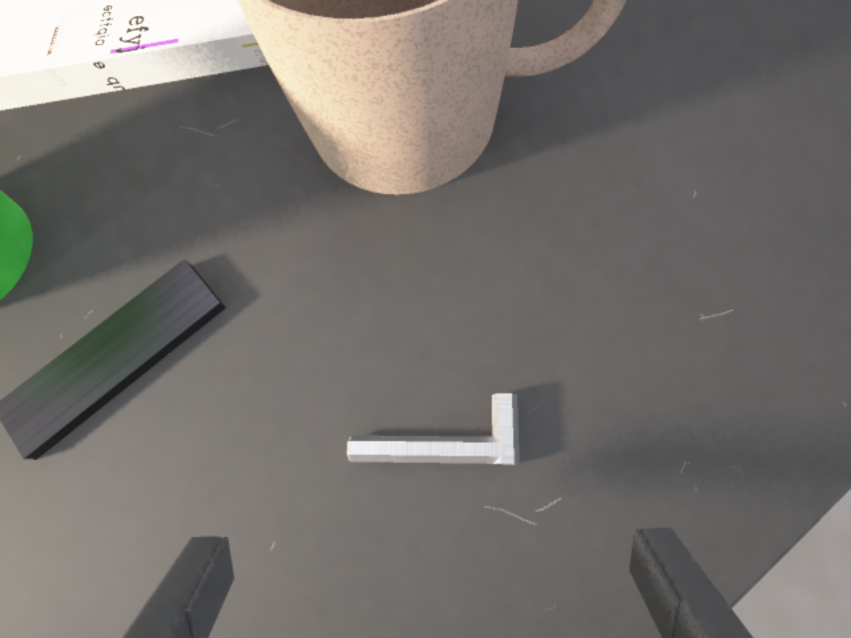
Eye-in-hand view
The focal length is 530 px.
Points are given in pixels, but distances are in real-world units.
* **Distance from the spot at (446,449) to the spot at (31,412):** 0.148 m
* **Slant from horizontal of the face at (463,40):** 88°
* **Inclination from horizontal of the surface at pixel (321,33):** 89°
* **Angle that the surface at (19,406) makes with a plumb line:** 90°
